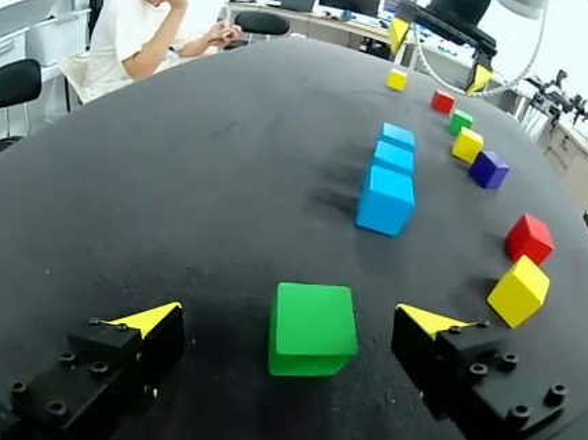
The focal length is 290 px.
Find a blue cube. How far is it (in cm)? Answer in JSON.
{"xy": [386, 209], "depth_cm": 17.4}
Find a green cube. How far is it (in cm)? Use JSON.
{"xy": [311, 341], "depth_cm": 9.6}
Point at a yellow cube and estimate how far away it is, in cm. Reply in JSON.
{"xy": [517, 296], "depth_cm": 13.1}
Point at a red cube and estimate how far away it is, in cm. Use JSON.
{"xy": [529, 238], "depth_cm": 16.7}
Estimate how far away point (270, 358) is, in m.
0.106
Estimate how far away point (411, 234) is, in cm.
19.1
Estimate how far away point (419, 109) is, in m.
0.415
